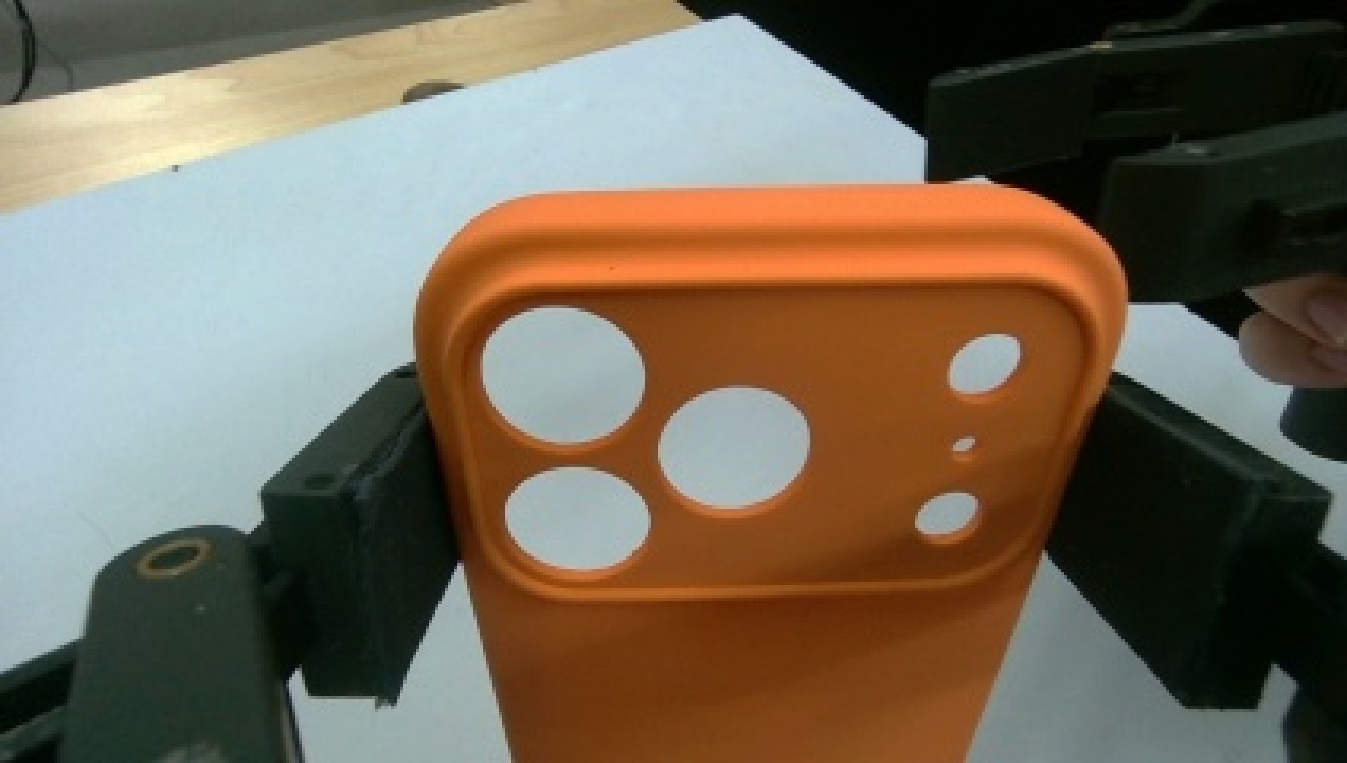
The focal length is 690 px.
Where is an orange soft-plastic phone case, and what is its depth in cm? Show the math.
Position in the image: (792, 631)
Endpoints: (446, 473), (1069, 473)
Size in the image = 1069 − 446 = 623 px
Physical size ≈ 6.7 cm
Distance from the camera = focal length × physical size ÷ size in the image = 690 × 6.7 ÷ 623 = 7.4 cm
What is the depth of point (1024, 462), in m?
0.07
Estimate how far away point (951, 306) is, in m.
0.06
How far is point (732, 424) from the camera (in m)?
0.29
